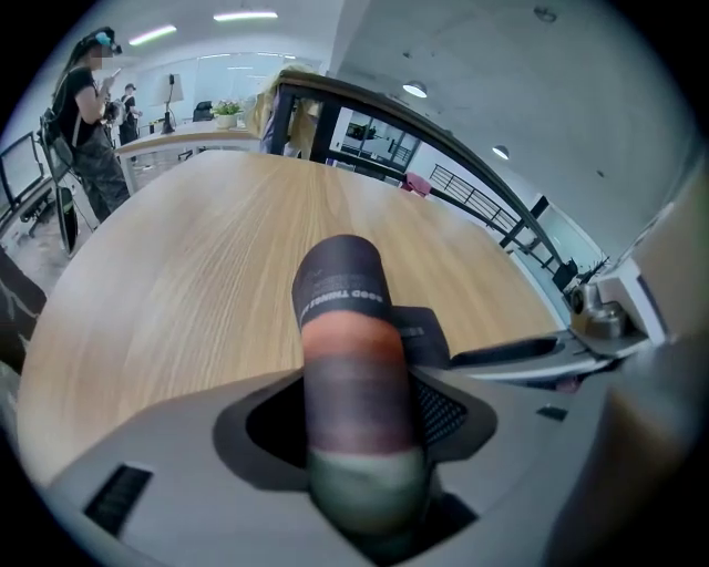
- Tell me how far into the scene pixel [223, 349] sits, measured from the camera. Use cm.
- About 8.8 cm
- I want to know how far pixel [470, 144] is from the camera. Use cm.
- About 374.6 cm
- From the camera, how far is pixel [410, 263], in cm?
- About 22.9 cm
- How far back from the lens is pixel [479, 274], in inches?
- About 12.1 in
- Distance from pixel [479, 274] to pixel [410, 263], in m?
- About 0.202 m
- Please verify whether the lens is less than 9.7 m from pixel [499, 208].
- Yes
